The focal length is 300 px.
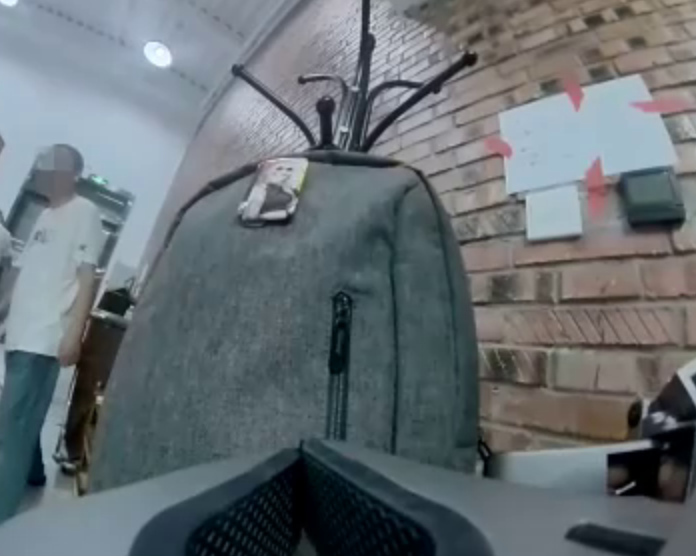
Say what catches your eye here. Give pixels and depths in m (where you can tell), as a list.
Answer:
- black coat rack (363, 95): 0.453 m
- wall (583, 155)

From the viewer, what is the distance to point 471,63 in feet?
1.112

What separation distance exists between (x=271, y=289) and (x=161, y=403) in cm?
9.9

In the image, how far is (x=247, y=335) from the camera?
0.549 ft

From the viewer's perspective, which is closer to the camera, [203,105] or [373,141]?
[373,141]

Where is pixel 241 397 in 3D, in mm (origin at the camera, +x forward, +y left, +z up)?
(151, 58, -66)

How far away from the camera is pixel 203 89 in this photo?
3.913 meters

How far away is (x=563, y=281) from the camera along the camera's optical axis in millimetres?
421

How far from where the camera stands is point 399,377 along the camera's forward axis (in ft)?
0.540

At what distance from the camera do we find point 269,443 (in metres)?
0.142

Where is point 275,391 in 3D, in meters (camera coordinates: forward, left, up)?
(0.154, 0.039, -0.062)

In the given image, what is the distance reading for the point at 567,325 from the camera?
1.302ft

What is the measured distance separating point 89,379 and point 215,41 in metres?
4.314

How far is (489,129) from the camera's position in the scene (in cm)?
60.0

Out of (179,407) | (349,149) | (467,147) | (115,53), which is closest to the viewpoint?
(179,407)

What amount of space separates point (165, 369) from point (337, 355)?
0.108 m

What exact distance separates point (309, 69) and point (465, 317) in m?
1.822

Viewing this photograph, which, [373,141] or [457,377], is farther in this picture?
[373,141]
